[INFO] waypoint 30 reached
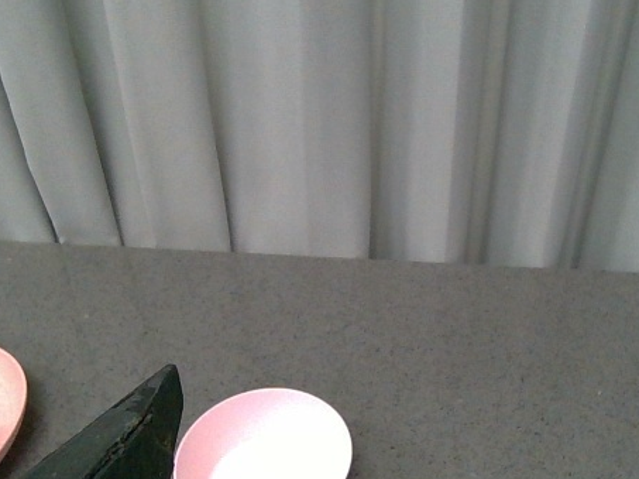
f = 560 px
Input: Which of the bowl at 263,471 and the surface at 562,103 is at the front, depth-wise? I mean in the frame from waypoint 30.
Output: bowl at 263,471
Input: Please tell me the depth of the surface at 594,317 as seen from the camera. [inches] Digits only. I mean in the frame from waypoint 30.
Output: 22.5
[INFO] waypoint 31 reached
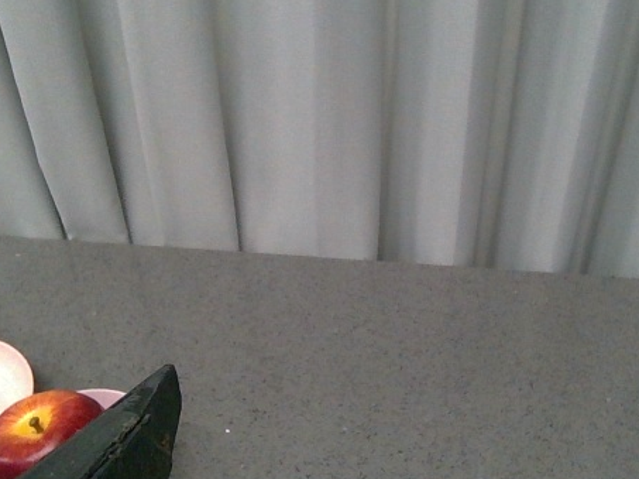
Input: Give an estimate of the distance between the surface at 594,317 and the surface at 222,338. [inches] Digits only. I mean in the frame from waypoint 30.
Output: 15.2
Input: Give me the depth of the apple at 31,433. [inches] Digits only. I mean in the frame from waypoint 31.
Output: 14.1
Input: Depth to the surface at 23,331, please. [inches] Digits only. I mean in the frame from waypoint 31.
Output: 23.2
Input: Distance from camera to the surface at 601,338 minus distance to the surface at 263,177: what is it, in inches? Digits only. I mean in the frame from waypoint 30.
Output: -4.6
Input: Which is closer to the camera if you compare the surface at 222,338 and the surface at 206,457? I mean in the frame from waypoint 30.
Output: surface at 206,457
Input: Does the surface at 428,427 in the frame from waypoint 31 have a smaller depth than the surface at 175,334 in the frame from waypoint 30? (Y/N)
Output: Y
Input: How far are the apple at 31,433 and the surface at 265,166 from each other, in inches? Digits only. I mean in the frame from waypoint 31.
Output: 14.8
